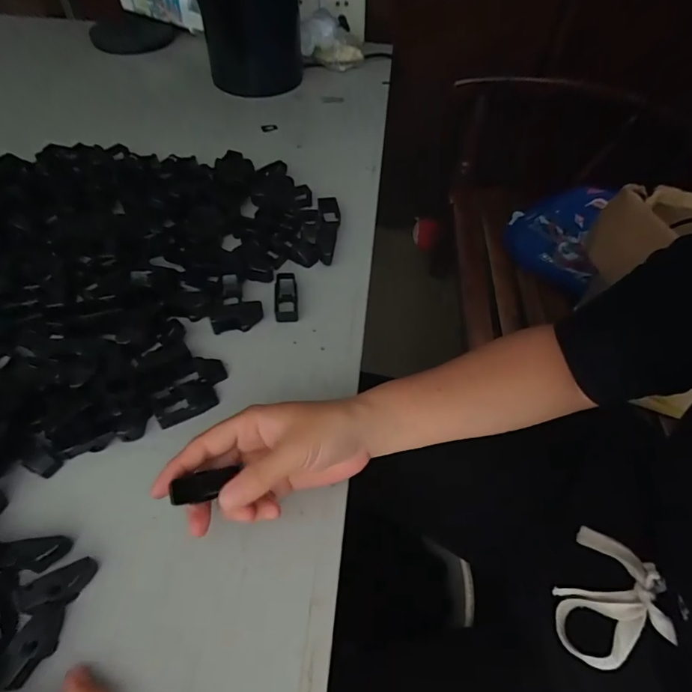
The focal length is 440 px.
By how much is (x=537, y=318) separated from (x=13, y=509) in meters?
0.781

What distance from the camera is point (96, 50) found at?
81.6 centimetres

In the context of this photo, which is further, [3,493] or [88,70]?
[88,70]

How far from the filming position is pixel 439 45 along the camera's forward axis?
2.807ft

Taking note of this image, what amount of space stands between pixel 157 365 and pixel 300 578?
201mm

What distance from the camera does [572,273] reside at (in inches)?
31.93

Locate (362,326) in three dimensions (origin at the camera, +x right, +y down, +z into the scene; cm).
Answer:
(1.7, -2.0, 43.3)

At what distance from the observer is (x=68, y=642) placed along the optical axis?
269 millimetres

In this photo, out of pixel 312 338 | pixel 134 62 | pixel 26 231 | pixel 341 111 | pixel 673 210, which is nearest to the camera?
pixel 312 338

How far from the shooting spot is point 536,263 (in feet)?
2.735

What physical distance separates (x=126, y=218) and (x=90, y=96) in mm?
528

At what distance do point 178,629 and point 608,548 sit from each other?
0.305 meters

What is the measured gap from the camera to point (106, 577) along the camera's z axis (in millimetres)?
293

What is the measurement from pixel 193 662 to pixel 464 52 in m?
1.056

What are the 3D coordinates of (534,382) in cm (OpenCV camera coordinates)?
(14.9, 2.9, 34.7)

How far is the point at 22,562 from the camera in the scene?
0.284m

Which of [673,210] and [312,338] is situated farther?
[673,210]

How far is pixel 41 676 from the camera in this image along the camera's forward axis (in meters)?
0.257

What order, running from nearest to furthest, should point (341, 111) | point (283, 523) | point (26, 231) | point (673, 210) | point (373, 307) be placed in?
point (283, 523)
point (26, 231)
point (673, 210)
point (341, 111)
point (373, 307)

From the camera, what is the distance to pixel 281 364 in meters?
0.400

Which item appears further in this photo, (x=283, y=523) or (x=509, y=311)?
(x=509, y=311)

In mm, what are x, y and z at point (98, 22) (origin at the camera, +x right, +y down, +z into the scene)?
(-521, -680, 924)

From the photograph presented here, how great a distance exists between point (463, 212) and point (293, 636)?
929 mm
